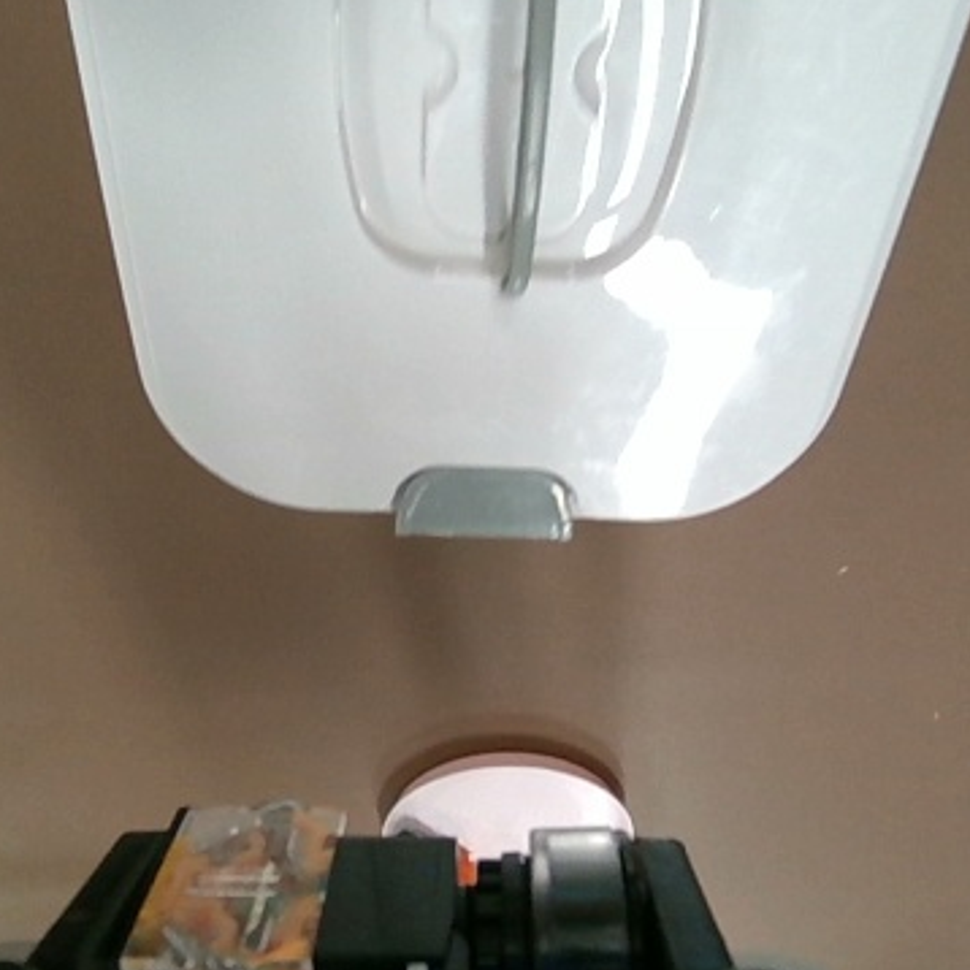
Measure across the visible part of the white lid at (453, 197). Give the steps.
Actual size: about 23.3 cm
Edges: (104, 197), (906, 197)
Size in the image = 906 - 104 = 802 px
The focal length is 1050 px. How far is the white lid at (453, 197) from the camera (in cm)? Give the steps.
Depth = focal length * actual size / size in the image = 1050 * 23.3 / 802 = 30.5 cm
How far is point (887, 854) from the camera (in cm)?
81.7
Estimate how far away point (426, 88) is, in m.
0.284
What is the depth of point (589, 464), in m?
0.367
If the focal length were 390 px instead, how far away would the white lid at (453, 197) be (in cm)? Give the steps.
Depth = focal length * actual size / size in the image = 390 * 23.3 / 802 = 11.3 cm
